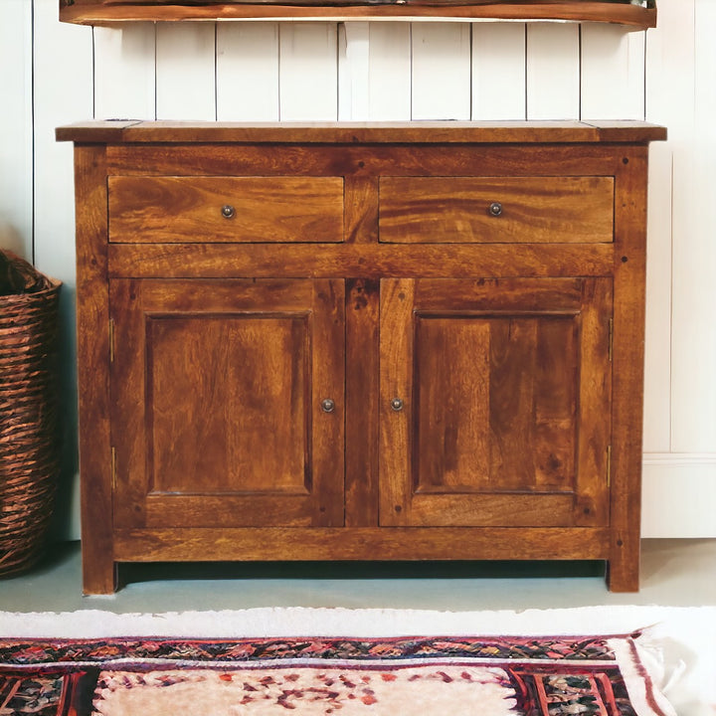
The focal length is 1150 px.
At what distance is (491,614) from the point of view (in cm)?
226

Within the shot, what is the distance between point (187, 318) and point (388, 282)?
409 millimetres

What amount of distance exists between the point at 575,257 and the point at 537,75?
23.8 inches

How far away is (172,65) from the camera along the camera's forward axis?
8.76 ft

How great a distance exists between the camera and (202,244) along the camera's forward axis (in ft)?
7.48

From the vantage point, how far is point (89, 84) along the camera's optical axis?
267 centimetres

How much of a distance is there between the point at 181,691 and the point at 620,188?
1264 mm

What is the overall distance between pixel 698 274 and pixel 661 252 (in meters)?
0.11

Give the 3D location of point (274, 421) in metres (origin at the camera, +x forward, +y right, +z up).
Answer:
(2.33, -0.17, -0.13)

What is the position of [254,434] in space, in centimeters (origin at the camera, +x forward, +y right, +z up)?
(234, -21, -15)

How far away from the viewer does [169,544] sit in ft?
7.73

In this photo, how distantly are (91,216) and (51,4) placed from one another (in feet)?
2.22

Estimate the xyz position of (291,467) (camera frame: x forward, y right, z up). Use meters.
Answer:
(2.35, -0.14, -0.22)

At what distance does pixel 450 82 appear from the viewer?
2682 mm

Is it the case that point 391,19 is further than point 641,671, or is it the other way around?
point 391,19

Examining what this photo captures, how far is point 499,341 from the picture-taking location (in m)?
2.31

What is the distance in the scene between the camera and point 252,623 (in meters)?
2.21

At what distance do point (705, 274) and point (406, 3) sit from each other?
0.95 metres

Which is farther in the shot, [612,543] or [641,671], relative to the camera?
[612,543]

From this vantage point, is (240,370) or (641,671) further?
(240,370)

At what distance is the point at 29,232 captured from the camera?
2.71m
